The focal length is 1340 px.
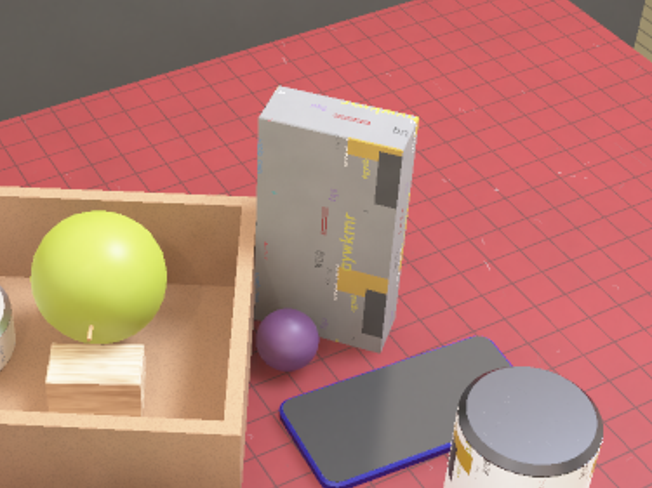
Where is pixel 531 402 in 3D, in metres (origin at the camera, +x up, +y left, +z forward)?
(-0.082, -0.105, 0.701)

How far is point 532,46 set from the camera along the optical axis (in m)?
1.151

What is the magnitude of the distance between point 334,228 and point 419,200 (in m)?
0.188

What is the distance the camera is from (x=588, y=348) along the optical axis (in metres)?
0.886

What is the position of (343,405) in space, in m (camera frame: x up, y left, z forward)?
(-0.099, -0.011, 0.827)

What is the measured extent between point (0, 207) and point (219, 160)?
0.671 feet

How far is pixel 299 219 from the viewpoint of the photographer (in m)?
0.819

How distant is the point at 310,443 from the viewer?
0.803m

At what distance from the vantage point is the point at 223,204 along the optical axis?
86.0 centimetres

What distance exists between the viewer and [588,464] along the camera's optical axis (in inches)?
26.79

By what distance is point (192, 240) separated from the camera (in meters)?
0.880

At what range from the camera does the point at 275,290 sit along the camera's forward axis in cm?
86.5

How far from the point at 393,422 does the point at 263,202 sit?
156 mm
